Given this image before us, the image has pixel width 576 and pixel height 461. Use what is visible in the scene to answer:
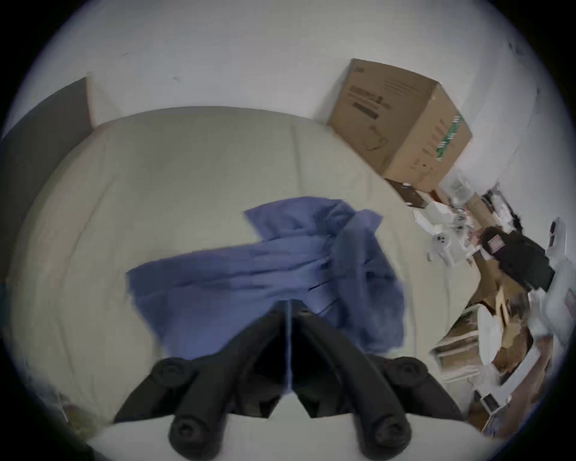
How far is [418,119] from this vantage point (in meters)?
0.419

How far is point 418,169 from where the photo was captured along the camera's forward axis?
628 millimetres

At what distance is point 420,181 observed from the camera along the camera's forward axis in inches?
27.56

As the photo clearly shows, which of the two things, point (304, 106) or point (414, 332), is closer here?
point (414, 332)

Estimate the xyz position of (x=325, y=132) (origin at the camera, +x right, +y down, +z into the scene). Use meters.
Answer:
(0.193, -0.518, 0.789)

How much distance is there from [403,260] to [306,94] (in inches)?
38.97

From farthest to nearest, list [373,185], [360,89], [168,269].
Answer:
1. [360,89]
2. [373,185]
3. [168,269]

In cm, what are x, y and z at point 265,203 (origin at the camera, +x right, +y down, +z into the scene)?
(-4.5, -5.6, 33.8)

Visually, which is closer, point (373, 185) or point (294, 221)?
point (294, 221)

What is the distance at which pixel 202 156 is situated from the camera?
384 millimetres

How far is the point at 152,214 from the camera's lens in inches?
9.71

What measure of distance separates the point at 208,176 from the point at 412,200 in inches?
30.16

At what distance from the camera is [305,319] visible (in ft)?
0.272

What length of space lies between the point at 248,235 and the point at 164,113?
827 mm

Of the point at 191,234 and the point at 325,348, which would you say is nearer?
the point at 325,348

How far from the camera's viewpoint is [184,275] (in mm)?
201

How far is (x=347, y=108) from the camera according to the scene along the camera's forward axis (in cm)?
77.1

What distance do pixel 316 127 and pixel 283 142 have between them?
1.308 feet

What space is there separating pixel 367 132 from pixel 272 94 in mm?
554

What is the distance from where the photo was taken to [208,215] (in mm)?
281

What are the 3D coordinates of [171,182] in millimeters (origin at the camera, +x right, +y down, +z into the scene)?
(-253, -106, 304)

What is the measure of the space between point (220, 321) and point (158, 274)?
0.108m

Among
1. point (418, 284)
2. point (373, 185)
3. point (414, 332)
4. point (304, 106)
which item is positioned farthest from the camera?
point (304, 106)
